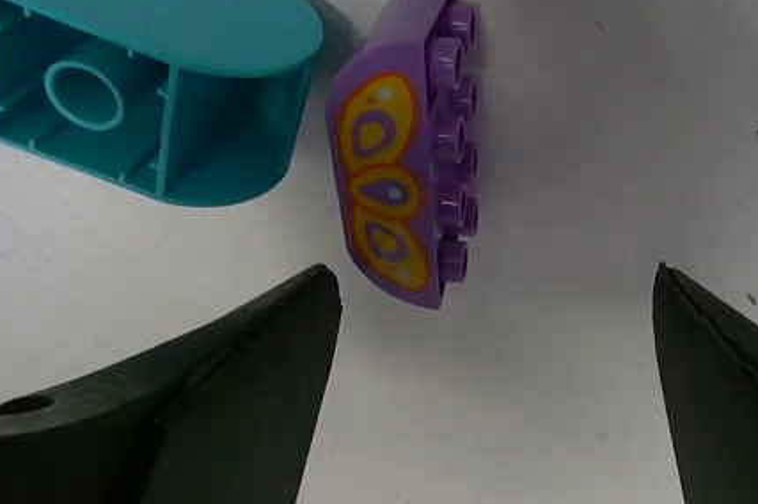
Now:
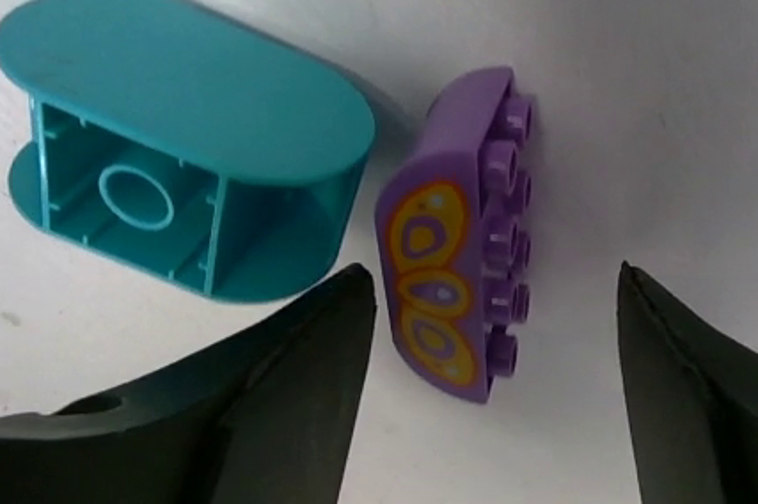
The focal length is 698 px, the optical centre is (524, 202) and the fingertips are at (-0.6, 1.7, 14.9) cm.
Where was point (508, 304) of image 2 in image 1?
[457, 208]
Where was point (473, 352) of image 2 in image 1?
[425, 254]
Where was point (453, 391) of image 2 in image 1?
[406, 296]
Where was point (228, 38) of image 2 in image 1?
out of view
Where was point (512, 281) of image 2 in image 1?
[460, 183]
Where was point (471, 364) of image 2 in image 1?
[423, 267]
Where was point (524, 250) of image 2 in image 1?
[472, 159]
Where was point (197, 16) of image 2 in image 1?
out of view
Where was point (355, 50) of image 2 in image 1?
out of view
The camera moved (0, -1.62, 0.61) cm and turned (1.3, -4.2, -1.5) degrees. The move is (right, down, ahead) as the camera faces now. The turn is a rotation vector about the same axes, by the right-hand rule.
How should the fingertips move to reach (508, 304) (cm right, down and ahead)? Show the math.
In image 1: (457, 208)
Lens distortion: small
With the camera's turn undone = (457, 208) rotated by (-1.3, 4.2, 1.5) degrees = (508, 223)
Parallax in y = 223 - 304 = -81 px
Pixels from centre = 223 - 202 = 21 px
Depth = (focal length * move down - pixels from centre * move ahead) / parallax = (698 * (-1.62) - 21 * 0.61) / (-81) = (-1130.76 - 12.81) / (-81) = -1143.57 / (-81) = 14.1 cm
Right of the camera = (x - centre x) * depth / focal length = (508 - 524) * 14.1 / 698 = -0.3 cm
Down from the camera = (y - centre y) * depth / focal length = (304 - 202) * 14.1 / 698 = 2.1 cm
Offset = (right, down, depth) - fingertips = (-0.3, 2.1, 14.1) - (-0.6, 1.7, 14.9) = (0.3, 0.4, -0.8) cm
Would the fingertips close on that exact spot? yes
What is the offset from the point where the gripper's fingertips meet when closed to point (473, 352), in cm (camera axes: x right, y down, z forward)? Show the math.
In image 1: (425, 254)
Lens distortion: small
With the camera's turn undone = (425, 254) rotated by (-1.3, 4.2, 1.5) degrees = (475, 268)
Parallax in y = 268 - 352 = -84 px
Pixels from centre = 268 - 202 = 66 px
Depth = (focal length * move down - pixels from centre * move ahead) / parallax = (698 * (-1.62) - 66 * 0.61) / (-84) = (-1130.76 - 40.26) / (-84) = -1171.02 / (-84) = 13.9 cm
Right of the camera = (x - centre x) * depth / focal length = (473 - 524) * 13.9 / 698 = -1.0 cm
Down from the camera = (y - centre y) * depth / focal length = (352 - 202) * 13.9 / 698 = 3.0 cm
Offset = (right, down, depth) - fingertips = (-1.0, 3.0, 13.9) - (-0.6, 1.7, 14.9) = (-0.4, 1.3, -1.0) cm
Would the fingertips close on that exact spot? yes
